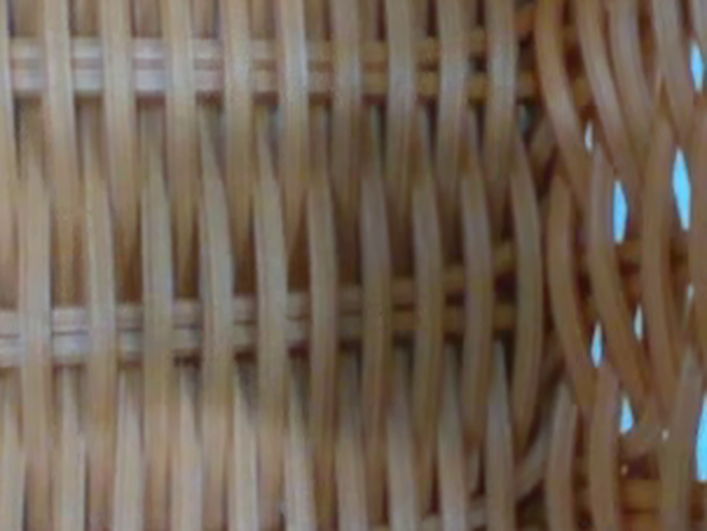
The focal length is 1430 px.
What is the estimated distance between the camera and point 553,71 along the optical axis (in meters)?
0.175

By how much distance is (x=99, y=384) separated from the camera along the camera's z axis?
0.175 m

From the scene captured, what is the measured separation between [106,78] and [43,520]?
0.054 meters

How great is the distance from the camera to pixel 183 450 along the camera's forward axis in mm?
176

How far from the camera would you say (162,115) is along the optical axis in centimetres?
17.5

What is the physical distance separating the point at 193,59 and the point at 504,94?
3.8cm

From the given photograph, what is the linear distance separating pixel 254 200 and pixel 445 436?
3.8 centimetres

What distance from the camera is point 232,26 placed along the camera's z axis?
17.7cm

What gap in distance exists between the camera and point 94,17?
177 mm

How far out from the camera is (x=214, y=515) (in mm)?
176

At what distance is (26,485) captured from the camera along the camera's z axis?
0.575ft

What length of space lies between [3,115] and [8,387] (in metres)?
0.032

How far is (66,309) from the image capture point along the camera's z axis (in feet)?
0.573

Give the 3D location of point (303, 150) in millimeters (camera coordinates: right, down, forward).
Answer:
(-6, -14, 176)

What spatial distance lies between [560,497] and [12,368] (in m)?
0.068

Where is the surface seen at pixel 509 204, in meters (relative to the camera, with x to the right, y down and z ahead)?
(0.019, -0.008, 0.179)

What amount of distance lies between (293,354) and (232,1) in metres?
0.044

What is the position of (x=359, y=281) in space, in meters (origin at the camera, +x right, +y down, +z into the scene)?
(0.001, 0.002, 0.177)
